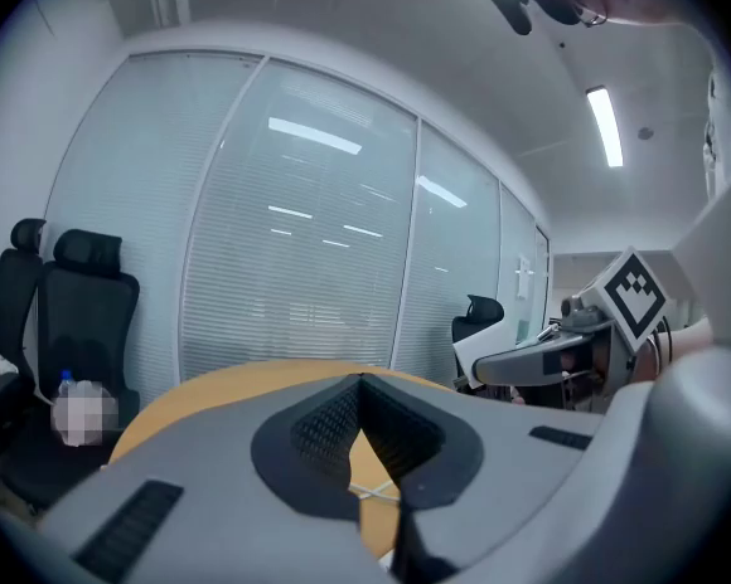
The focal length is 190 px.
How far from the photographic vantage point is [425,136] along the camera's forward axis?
1.054m

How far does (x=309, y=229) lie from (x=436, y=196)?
85.2cm

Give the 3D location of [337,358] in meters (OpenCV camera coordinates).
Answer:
(-0.138, 0.326, 0.903)

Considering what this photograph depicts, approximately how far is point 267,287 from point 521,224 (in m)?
2.511

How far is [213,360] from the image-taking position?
2.175 feet

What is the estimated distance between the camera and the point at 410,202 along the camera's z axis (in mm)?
1026

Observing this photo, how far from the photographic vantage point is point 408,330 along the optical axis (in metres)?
1.076

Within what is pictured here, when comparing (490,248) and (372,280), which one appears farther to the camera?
(490,248)

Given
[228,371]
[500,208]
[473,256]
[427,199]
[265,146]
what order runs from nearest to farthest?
1. [228,371]
2. [265,146]
3. [427,199]
4. [473,256]
5. [500,208]

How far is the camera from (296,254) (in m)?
0.791

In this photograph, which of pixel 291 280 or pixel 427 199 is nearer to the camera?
pixel 291 280

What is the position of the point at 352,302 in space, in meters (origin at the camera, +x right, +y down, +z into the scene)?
(-0.064, 0.053, 0.920)

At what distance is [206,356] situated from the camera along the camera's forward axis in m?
0.648

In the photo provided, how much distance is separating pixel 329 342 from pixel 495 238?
5.304 feet

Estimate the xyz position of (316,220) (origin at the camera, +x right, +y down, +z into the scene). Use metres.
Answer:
(-0.221, -0.325, 0.815)

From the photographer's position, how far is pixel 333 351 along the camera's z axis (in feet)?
2.944

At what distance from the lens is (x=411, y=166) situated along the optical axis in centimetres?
101.7

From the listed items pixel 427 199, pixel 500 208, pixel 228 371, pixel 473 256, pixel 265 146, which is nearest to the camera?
pixel 228 371

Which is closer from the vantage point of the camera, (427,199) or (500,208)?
(427,199)

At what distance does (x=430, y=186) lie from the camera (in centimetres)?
108.5

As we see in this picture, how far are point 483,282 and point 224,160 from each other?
182.1 cm

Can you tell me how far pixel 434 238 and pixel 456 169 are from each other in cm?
65.6

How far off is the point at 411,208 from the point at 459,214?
0.450 metres
